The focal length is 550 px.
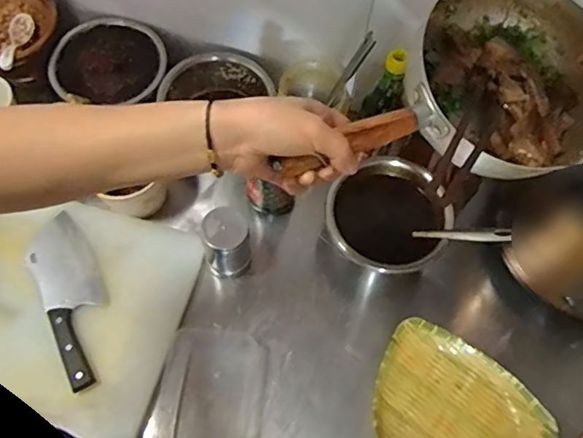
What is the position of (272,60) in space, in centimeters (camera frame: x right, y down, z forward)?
(-2.9, -24.1, 83.2)

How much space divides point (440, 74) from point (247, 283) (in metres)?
0.379

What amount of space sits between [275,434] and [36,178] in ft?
1.510

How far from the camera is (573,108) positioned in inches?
22.18

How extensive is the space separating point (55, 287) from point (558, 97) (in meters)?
0.644

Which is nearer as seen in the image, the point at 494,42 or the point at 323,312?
the point at 494,42

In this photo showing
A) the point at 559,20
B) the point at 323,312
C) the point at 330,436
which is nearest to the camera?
the point at 559,20

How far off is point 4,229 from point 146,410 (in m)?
0.305

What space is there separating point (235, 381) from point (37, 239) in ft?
1.073

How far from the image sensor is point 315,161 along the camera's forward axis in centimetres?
40.9

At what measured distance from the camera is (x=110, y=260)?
0.738 metres

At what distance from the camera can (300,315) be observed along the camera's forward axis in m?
0.751

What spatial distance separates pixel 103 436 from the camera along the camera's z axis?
0.637 m

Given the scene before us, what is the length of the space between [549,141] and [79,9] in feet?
2.288

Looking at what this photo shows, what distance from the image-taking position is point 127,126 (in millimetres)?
372

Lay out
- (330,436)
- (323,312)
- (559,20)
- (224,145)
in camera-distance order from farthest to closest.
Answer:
(323,312) → (330,436) → (559,20) → (224,145)

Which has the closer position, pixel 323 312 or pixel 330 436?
pixel 330 436

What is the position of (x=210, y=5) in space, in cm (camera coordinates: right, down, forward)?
(-13.7, -35.9, 91.9)

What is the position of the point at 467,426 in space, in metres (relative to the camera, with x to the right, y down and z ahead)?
(0.224, 0.264, 0.694)

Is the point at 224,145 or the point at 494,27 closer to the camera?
the point at 224,145

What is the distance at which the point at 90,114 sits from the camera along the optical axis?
1.220 ft

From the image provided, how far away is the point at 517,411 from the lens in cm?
69.6

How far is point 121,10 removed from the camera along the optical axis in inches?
37.33
